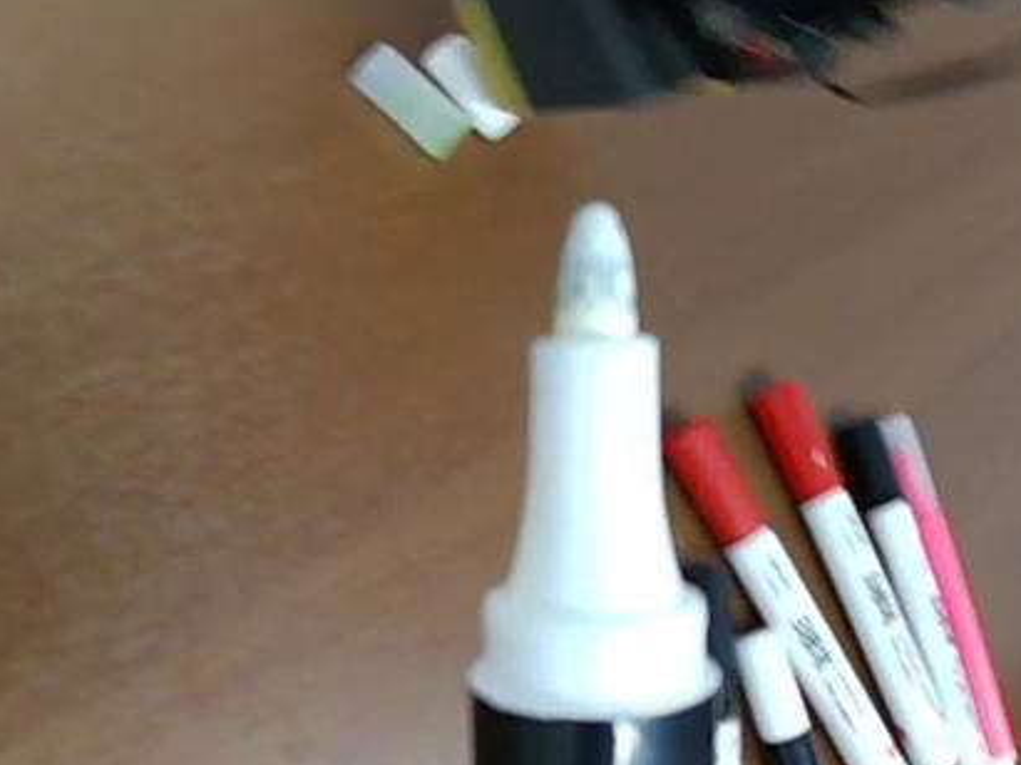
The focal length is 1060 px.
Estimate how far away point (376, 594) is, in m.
0.249
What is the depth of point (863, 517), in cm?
33.7
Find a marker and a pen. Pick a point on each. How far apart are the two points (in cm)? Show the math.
Marker: at (597, 679), depth ≈ 5.6 cm
Pen: at (701, 458), depth ≈ 29.9 cm
Difference in the image plane ≈ 2.9 cm
Depth difference = 29.9 − 5.6 = 24.3 cm
Distance = √(difference in the image plane² + depth difference²) = √(2.9² + 24.3²) = 24.5 cm
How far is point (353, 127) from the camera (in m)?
0.288
